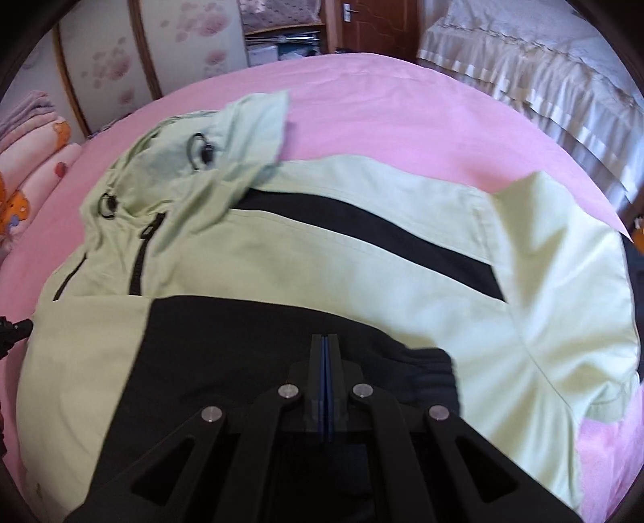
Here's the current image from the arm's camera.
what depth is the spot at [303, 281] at 13.0 centimeters
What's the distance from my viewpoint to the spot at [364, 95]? 31.9 centimeters
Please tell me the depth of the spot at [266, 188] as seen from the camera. 17.4 centimeters
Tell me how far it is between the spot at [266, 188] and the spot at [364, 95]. 29.2 centimeters
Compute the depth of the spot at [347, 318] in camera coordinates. 11.3 centimeters
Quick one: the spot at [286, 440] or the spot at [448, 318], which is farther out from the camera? the spot at [448, 318]
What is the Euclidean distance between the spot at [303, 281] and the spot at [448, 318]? 7.8 centimeters
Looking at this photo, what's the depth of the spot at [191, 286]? 13.1 centimeters
